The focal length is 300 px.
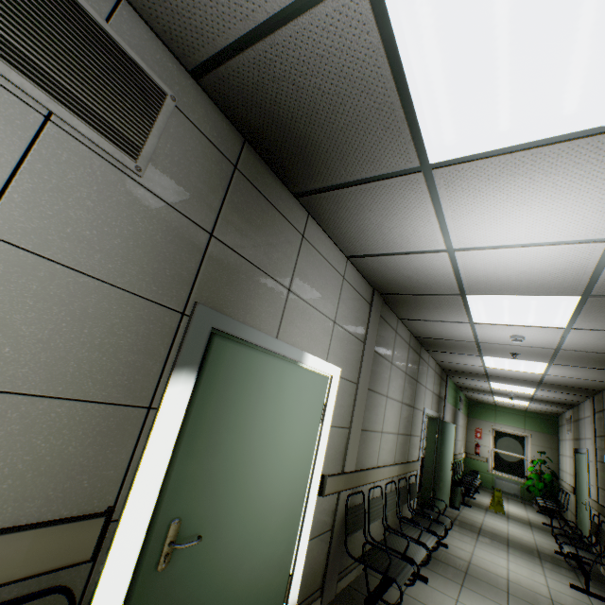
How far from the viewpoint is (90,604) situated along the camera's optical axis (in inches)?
50.2

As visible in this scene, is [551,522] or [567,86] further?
[551,522]

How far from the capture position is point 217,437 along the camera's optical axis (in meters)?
1.82

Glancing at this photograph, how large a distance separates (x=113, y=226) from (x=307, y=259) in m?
1.54

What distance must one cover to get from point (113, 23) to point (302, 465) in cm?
301

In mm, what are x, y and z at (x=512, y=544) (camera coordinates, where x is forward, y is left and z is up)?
(6148, -4275, -4909)

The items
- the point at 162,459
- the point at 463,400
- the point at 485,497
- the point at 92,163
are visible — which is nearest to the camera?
the point at 92,163

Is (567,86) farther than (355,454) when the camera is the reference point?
No

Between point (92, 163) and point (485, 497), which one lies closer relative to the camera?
point (92, 163)

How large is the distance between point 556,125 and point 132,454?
2.51 m

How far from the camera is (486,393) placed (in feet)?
33.2

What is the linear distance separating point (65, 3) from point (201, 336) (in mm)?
1473

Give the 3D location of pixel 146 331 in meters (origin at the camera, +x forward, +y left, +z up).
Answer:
(1.46, 0.75, -0.14)

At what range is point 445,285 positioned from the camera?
3.26 metres

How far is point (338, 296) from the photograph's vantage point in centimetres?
308

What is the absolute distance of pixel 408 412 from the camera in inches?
211

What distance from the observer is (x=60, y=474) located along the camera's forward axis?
47.0 inches

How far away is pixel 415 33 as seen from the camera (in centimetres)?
121

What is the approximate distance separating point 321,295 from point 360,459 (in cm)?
219

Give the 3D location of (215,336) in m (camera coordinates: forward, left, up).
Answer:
(1.78, 0.51, -0.20)

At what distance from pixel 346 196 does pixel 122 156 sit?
1445 mm

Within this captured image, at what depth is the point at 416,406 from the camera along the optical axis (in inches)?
228

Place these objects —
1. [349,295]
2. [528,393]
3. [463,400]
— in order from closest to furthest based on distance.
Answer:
[349,295] < [528,393] < [463,400]
